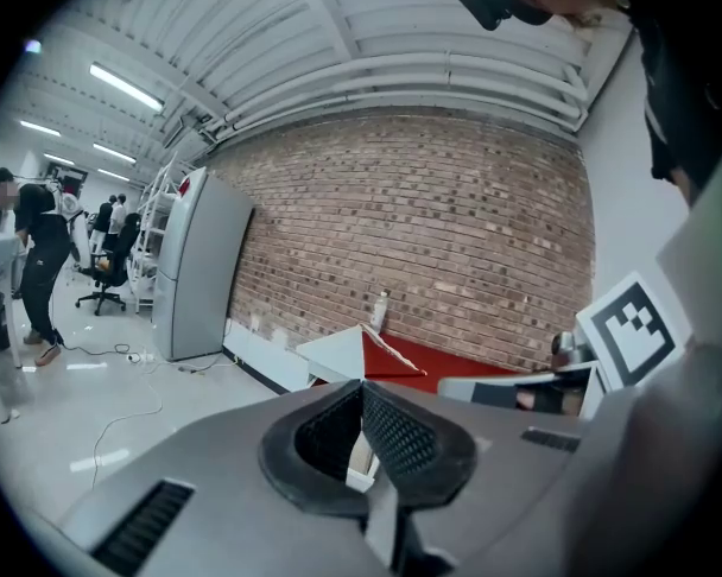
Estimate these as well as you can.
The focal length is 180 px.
**delta depth the surface at (219, 165) vs the surface at (215, 265)? Roughly is fine. Write numbers in words.**
Sixty-six centimetres.

**In the actual world, the surface at (431, 324) is how far from the surface at (215, 265)? Roughly is fine. Write numbers in words.**
One hundred sixty-seven centimetres.

**Quick one: depth of the surface at (431, 324)? Roughly is fine. Write numbers in words.**
Ninety-seven centimetres.

**The surface at (238, 300) vs the surface at (461, 219): how much deeper into the scene is the first? Roughly is fine. Write numbers in words.**
Fifty-one centimetres.

